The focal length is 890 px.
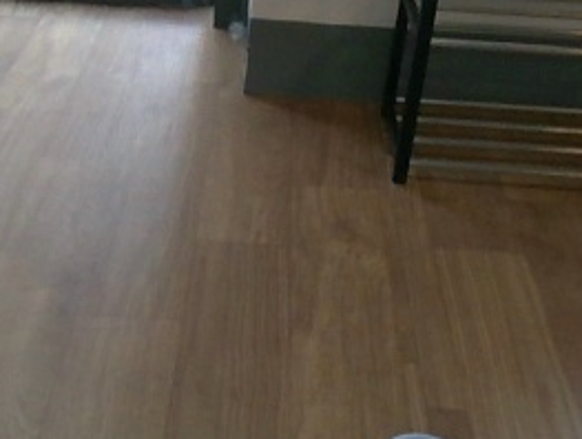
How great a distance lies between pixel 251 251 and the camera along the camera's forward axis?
927mm

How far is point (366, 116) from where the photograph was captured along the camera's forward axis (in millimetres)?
1184

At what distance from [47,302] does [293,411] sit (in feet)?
0.87

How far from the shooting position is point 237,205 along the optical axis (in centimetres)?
100.0

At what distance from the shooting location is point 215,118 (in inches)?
45.68

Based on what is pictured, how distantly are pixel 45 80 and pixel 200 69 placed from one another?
0.22 m

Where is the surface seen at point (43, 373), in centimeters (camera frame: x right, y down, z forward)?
(-21.9, 13.6, 77.0)

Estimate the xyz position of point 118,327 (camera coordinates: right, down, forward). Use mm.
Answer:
(-162, 100, 823)

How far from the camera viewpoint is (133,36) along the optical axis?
1.37 m

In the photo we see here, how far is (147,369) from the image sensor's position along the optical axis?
2.571ft

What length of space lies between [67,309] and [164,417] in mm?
167

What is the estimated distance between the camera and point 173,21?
142.0 cm

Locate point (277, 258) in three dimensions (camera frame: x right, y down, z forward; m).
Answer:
(-0.015, 0.040, 0.922)

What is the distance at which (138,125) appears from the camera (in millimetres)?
1141

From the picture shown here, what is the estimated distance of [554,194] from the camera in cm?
105.1
